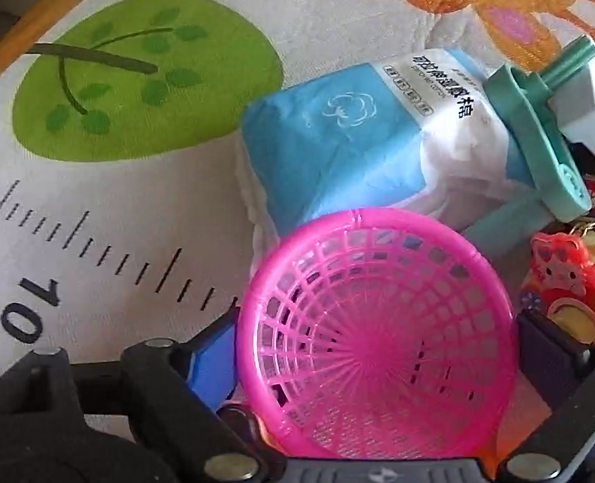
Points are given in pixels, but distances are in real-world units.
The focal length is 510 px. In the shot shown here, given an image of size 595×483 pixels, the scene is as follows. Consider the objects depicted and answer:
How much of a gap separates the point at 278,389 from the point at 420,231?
0.05 meters

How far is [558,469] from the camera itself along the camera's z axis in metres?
0.05

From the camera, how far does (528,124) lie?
0.16 metres

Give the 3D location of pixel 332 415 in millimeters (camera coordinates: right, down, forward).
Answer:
(8, 44, 126)

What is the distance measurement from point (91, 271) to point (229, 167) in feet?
0.25

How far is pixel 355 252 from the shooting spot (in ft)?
0.42

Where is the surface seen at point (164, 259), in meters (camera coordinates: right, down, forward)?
(-0.054, 0.008, 0.201)

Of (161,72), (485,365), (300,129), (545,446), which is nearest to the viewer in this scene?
(545,446)

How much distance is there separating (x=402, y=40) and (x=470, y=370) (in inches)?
7.68

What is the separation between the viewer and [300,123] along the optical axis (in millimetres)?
173

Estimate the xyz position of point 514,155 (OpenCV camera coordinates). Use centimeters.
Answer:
(7.3, -2.9, 16.1)

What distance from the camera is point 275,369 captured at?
4.86 inches

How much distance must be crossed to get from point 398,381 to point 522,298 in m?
0.07

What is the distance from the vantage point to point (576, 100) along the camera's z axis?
154mm

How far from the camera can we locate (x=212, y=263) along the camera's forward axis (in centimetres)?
19.8

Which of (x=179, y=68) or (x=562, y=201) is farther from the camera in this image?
(x=179, y=68)

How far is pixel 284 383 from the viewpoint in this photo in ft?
0.41

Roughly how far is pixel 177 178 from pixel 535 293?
0.15 meters

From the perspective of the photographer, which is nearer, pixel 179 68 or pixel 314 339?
pixel 314 339

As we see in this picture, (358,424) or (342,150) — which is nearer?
(358,424)

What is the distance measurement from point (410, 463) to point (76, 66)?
0.935 feet

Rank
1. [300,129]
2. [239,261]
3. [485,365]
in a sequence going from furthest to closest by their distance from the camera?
1. [239,261]
2. [300,129]
3. [485,365]

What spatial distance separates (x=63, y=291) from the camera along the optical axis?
196mm
